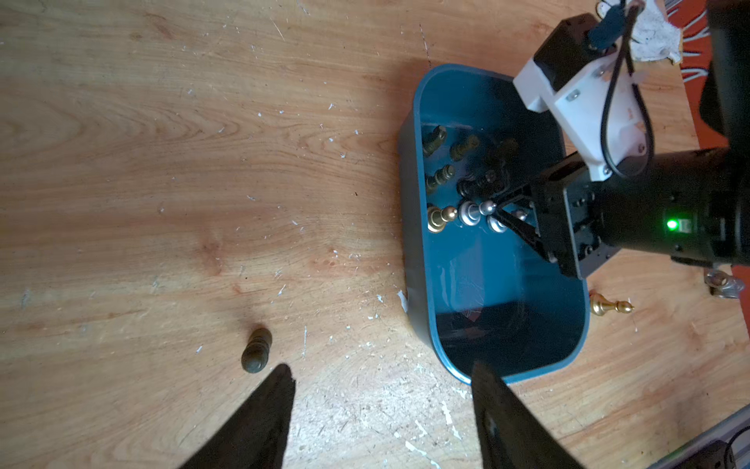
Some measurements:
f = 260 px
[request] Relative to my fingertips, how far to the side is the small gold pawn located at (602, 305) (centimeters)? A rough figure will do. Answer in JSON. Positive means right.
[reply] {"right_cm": 27}
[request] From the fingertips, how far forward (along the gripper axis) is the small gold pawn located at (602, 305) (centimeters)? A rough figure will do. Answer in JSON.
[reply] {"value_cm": 18}
